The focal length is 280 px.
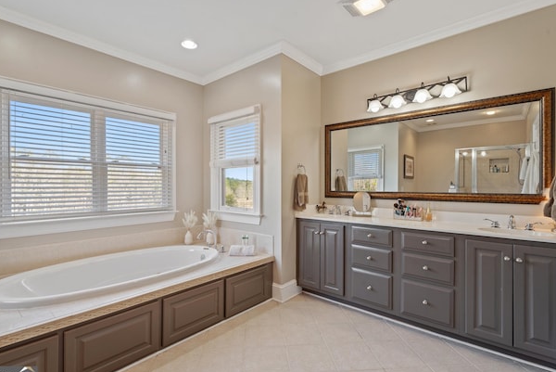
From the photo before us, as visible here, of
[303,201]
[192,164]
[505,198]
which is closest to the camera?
[505,198]

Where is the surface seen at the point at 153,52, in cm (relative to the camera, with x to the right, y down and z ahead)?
(-137, -147, 308)

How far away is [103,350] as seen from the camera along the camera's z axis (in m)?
1.81

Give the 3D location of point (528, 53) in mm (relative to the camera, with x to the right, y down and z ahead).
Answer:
(2057, -1088, 2332)

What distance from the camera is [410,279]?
246cm

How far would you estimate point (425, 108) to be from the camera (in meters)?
2.83

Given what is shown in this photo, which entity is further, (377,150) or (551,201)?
(377,150)

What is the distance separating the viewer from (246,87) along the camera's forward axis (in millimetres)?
3328

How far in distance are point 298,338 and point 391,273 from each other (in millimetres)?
1010

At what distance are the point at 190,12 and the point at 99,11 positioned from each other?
76 centimetres

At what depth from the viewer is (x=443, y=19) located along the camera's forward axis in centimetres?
252

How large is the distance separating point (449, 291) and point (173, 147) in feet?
10.8

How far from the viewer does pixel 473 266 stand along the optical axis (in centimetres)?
216

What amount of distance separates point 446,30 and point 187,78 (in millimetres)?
2931

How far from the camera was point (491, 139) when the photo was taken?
2.52 meters

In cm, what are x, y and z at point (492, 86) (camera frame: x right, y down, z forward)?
(188, -87, 249)

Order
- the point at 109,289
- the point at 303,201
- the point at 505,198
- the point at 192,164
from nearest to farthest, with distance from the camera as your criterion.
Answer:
the point at 109,289, the point at 505,198, the point at 303,201, the point at 192,164

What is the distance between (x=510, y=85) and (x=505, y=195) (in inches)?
36.6

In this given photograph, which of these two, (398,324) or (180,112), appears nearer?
(398,324)

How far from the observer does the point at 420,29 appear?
8.79 ft

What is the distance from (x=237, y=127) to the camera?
3478mm

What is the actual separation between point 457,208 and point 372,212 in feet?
2.59

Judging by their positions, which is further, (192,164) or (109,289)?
(192,164)
